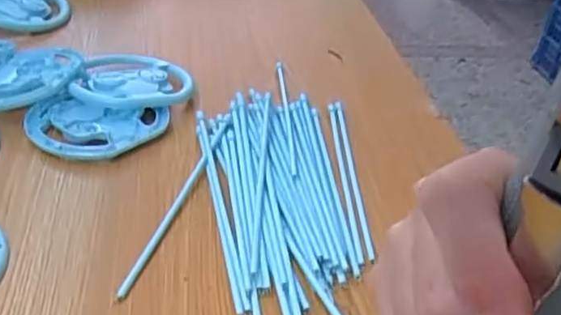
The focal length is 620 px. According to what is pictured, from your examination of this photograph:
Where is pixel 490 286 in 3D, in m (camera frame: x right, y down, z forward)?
(0.050, 0.031, 0.150)

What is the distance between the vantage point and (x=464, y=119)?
214.2 centimetres

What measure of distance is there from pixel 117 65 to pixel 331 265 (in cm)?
27.2

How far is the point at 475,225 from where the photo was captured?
0.497 feet

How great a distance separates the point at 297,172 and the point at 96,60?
8.37 inches

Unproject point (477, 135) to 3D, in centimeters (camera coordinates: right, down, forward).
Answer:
(64.6, -7.2, 205.7)

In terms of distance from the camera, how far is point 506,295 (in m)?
0.150

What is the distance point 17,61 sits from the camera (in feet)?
1.725

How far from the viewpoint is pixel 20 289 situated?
0.346 meters

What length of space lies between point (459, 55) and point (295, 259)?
2.352m

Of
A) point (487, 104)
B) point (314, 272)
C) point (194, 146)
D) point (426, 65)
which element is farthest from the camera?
point (426, 65)

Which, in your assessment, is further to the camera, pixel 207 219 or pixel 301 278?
pixel 207 219

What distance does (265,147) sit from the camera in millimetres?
464

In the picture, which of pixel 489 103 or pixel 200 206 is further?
pixel 489 103

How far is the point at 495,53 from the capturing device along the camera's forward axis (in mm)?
2612

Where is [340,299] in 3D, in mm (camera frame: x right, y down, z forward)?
(35, 83, 366)

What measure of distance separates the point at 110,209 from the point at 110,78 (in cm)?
14.7

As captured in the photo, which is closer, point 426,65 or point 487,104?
point 487,104

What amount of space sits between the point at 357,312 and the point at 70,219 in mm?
187

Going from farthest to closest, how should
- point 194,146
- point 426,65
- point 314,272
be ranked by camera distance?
point 426,65 > point 194,146 > point 314,272

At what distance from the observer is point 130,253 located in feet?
1.241

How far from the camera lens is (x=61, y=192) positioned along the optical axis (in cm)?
41.6

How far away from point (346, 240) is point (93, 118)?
22.3 centimetres
